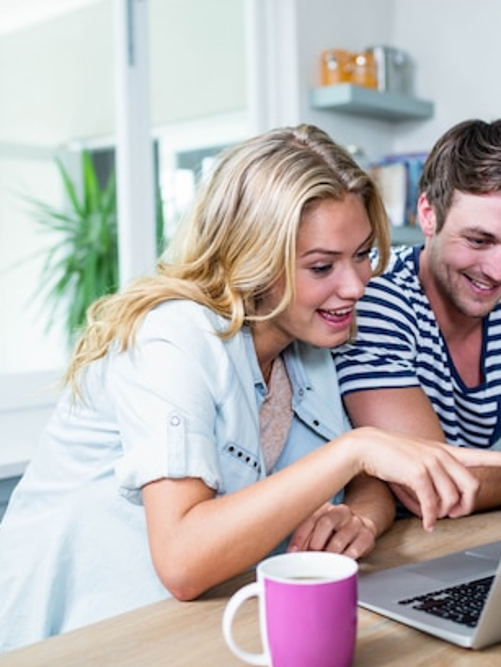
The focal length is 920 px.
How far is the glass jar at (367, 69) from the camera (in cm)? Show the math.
Opposite edges: (366, 49), (366, 88)
Real size ≈ 15.5 cm
Size in the image = 88 - 49 = 39 px
Depth = focal length · real size / size in the image = 920 · 15.5 / 39 = 365.6 cm
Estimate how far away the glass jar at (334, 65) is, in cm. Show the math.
Opposite edges: (335, 48), (335, 84)
Real size ≈ 14.1 cm
Size in the image = 84 - 48 = 36 px
Depth = focal length · real size / size in the image = 920 · 14.1 / 36 = 360.3 cm
